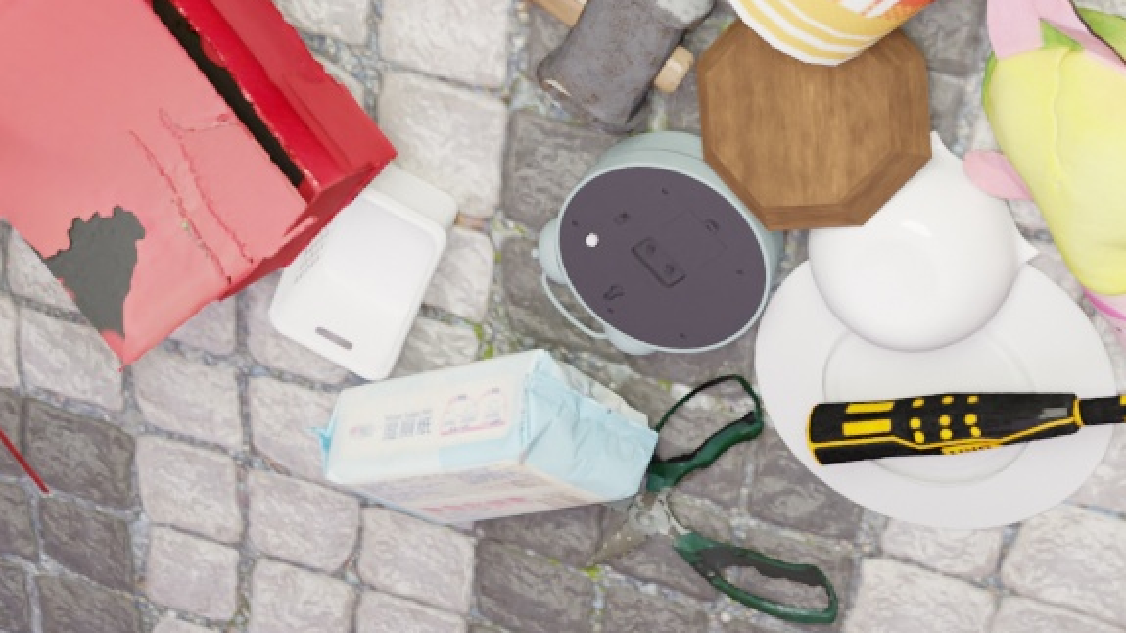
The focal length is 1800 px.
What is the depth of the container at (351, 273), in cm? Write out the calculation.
Opposite edges: (415, 177), (318, 355)
True span across the view ~ 11.9 cm
Apparent span = sqrt((415 - 318)**2 + (355 - 177)**2) = 203 px
Distance = focal length * true span / apparent span = 1800 * 11.9 / 203 = 105.5 cm
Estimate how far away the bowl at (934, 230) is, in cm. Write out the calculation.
Opposite edges: (844, 326), (1004, 201)
True span across the view ~ 10.7 cm
Apparent span = sqrt((1004 - 844)**2 + (326 - 201)**2) = 203 px
Distance = focal length * true span / apparent span = 1800 * 10.7 / 203 = 94.9 cm
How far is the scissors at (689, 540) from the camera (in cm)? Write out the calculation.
Opposite edges: (734, 373), (736, 602)
True span across the view ~ 14.0 cm
Apparent span = sqrt((736 - 734)**2 + (602 - 373)**2) = 229 px
Distance = focal length * true span / apparent span = 1800 * 14.0 / 229 = 110.0 cm
